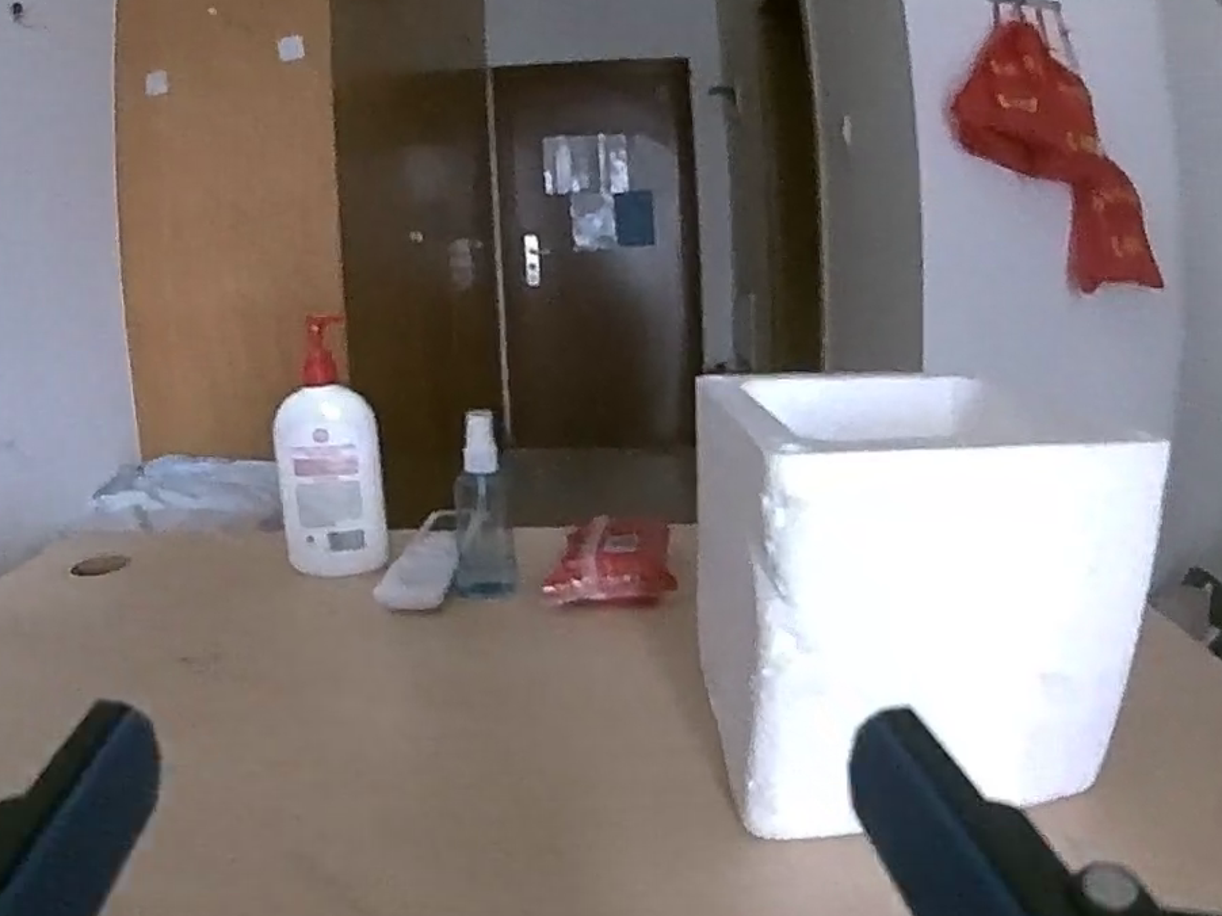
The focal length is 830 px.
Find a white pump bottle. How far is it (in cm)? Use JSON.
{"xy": [332, 491], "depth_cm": 61.6}
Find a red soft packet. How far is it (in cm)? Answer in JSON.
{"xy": [613, 563], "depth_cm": 54.1}
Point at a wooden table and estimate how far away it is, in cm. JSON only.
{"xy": [447, 770], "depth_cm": 37.5}
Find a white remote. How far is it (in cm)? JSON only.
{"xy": [416, 573], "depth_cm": 58.1}
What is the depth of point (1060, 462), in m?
0.248
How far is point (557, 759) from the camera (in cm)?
37.8
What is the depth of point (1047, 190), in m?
1.452
